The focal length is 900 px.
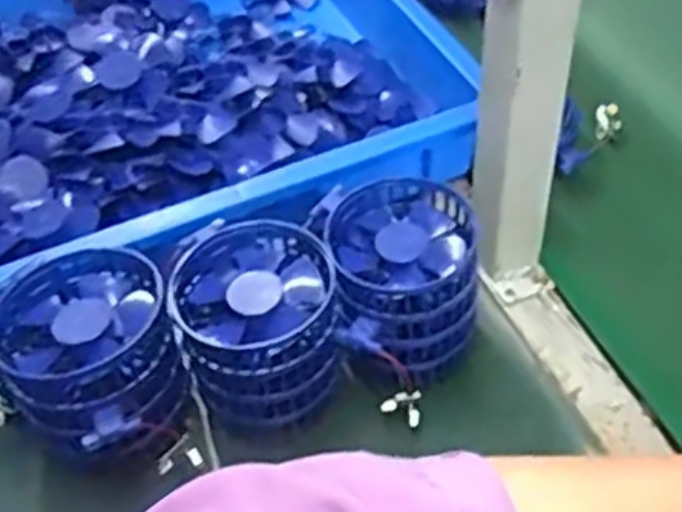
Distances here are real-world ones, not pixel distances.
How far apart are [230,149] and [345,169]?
0.257 feet

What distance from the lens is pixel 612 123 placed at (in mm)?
696

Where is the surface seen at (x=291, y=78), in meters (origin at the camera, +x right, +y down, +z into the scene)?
(-0.035, -0.129, 0.648)

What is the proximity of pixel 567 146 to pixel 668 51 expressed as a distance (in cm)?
11.4

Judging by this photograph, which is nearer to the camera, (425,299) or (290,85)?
(425,299)

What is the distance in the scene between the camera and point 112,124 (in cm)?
61.5

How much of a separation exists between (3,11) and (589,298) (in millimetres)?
539

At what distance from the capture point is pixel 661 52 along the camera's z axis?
2.208ft

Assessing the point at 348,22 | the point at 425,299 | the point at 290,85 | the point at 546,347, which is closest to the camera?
the point at 425,299

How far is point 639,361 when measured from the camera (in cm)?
73.1

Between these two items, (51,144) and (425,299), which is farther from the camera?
(51,144)

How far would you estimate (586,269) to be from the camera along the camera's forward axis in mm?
735

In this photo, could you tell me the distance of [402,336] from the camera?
0.523 metres

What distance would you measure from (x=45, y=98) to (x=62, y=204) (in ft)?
0.337

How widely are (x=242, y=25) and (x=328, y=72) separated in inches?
7.42

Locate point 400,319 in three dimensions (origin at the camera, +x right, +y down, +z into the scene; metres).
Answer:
(0.035, 0.036, 0.515)

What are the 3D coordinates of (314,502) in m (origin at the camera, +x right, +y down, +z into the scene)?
(-0.008, 0.086, 0.327)

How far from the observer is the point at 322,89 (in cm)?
65.2

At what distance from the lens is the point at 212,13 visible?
80.9 centimetres

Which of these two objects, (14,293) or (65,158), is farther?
(65,158)

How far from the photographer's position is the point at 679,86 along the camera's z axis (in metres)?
0.681

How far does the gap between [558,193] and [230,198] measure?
0.953ft

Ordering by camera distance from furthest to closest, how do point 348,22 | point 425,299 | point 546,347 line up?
point 348,22, point 546,347, point 425,299
